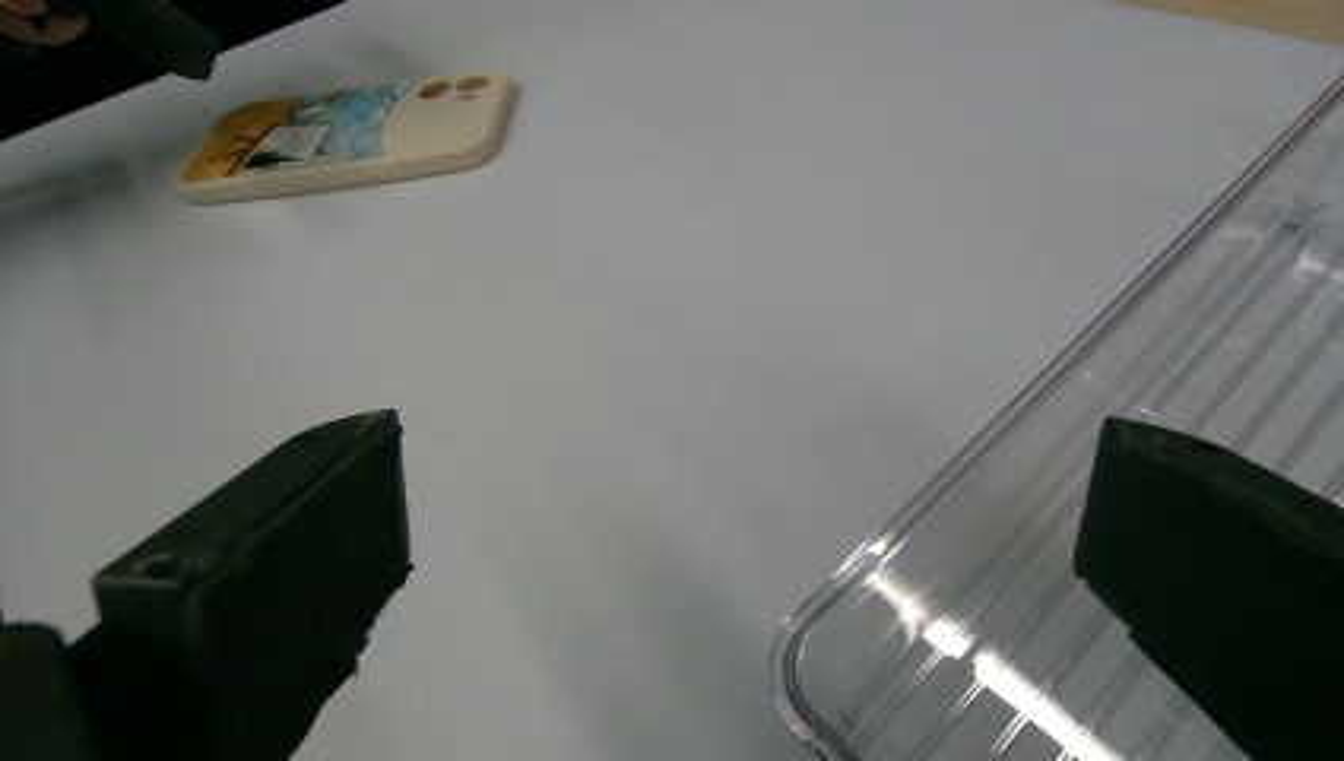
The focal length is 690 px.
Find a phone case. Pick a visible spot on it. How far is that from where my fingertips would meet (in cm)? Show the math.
Where the fingertips would meet: pixel (725, 433), depth ≈ 11.2 cm
Phone case: pixel (413, 128), depth ≈ 33.3 cm
Ahead = object depth − fingertip depth = 33.3 − 11.2 = 22.1 cm
Right of the fingertips ≈ -13.3 cm
Down from the fingertips ≈ -13.2 cm
Total distance = √(ahead² + right² + down²) = √(22.1² + (-13.3)² + (-13.2)²) = 29.0 cm
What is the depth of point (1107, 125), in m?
0.266
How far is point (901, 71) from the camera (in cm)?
30.9
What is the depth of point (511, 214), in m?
0.293
